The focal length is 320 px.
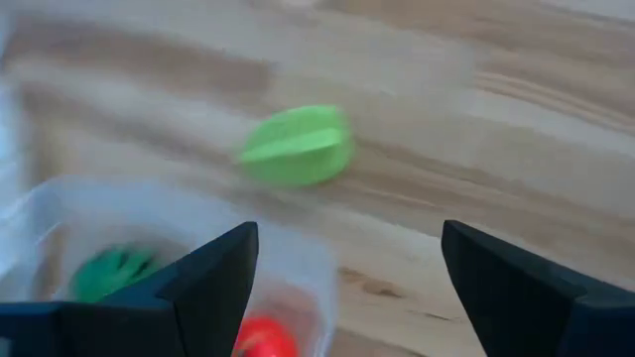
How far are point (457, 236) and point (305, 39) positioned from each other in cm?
18.8

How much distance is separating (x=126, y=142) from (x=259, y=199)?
12.5cm

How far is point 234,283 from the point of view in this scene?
0.085m

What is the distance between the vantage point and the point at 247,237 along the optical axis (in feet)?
0.306

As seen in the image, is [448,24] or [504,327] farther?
[448,24]

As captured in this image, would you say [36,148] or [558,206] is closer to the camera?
[558,206]

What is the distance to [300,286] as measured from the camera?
254mm

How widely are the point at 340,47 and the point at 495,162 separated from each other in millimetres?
133

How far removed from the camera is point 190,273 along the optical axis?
69 millimetres

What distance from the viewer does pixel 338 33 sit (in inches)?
8.88

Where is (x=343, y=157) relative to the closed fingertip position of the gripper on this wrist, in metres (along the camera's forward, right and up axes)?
(0.097, 0.002, 0.034)

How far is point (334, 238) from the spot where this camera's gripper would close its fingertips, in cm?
13.7

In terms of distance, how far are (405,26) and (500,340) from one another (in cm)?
20.1

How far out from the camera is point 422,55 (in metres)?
0.217

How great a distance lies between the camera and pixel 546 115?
0.207 m

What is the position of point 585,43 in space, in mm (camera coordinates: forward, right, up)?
(199, 163, 86)

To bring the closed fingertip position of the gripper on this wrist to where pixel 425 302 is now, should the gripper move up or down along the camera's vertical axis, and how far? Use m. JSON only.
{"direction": "down", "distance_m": 0.072}

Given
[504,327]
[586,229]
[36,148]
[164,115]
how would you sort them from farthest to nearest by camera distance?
1. [36,148]
2. [164,115]
3. [586,229]
4. [504,327]

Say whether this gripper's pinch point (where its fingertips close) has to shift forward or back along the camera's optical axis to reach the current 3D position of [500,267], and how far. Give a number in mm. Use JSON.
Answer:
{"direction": "back", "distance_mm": 33}

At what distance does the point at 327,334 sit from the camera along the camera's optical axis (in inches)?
10.00

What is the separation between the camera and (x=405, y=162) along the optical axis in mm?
227

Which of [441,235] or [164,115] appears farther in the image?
[164,115]

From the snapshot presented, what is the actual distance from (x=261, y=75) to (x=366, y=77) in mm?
78

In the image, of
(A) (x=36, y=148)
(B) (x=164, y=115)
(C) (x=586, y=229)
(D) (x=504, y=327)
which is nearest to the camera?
(D) (x=504, y=327)

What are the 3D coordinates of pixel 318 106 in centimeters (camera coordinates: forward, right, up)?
(23.4, -0.3, 5.4)

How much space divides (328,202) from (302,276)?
63 mm

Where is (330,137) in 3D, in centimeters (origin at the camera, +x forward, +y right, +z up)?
(19.7, 0.5, 2.6)
